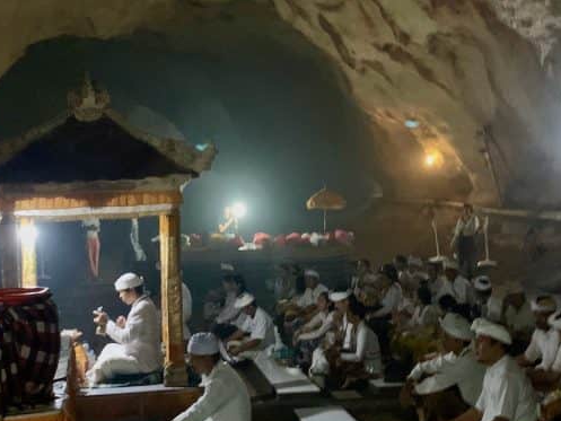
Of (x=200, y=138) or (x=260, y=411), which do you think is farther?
(x=200, y=138)

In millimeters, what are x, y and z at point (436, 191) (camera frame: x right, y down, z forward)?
(4476, -569, 23391)

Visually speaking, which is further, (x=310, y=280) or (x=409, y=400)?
(x=310, y=280)

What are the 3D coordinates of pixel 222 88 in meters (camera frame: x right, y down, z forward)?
(-2.04, -4.30, 27.76)

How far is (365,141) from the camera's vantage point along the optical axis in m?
26.3

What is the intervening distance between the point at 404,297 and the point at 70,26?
12.3 m

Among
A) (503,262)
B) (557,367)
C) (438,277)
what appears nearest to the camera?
(557,367)

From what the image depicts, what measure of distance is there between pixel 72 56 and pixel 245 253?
10.8 m

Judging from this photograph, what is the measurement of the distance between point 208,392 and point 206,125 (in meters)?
21.2

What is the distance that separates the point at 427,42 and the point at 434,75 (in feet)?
3.89

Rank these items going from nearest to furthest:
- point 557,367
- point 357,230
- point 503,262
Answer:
point 557,367 → point 503,262 → point 357,230

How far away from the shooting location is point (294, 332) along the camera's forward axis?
1340 centimetres

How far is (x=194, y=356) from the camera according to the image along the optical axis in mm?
7249

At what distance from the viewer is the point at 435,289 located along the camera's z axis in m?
12.8

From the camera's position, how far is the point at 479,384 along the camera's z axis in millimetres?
7989

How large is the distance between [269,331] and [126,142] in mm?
4348

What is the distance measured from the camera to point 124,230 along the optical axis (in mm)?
23071

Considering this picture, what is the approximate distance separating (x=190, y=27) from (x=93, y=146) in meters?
15.3

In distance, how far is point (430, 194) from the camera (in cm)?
2365

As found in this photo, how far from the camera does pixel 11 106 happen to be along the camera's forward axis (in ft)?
80.0

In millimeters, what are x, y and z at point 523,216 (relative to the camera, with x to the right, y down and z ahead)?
(5577, 116, 18861)

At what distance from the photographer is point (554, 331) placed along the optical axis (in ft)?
30.0

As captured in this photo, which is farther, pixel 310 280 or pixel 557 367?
pixel 310 280
